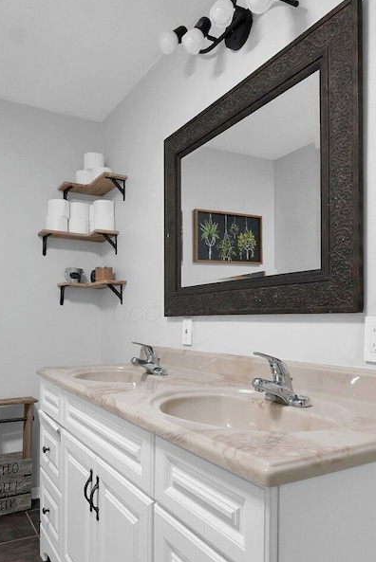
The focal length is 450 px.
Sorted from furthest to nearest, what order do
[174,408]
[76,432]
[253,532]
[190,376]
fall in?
1. [190,376]
2. [76,432]
3. [174,408]
4. [253,532]

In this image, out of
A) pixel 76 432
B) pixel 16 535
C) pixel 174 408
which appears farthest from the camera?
pixel 16 535

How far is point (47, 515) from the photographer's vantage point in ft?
5.89

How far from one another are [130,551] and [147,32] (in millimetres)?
2107

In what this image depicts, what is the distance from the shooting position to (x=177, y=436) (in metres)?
0.85

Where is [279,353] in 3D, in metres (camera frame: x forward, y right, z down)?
(1.46, 0.30, 0.24)

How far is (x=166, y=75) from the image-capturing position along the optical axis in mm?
2224

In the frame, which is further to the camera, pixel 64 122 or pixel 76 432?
pixel 64 122

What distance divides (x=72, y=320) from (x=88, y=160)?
999mm

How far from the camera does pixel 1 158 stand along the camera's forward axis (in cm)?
266

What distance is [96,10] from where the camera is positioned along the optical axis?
1.98 m

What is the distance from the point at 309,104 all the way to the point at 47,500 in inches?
70.8

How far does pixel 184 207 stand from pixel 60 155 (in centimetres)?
126

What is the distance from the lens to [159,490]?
95 cm

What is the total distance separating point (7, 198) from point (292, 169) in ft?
6.11

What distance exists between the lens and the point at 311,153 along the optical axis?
1371mm

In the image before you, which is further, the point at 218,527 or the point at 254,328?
the point at 254,328

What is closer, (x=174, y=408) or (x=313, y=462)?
(x=313, y=462)

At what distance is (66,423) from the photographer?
160 cm

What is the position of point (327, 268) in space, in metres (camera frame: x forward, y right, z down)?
(1.29, 0.39, -0.03)

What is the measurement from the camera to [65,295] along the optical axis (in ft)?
9.21

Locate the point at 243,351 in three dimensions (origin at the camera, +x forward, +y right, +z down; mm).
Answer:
(1621, 201, 260)

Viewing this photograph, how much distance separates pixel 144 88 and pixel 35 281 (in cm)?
128
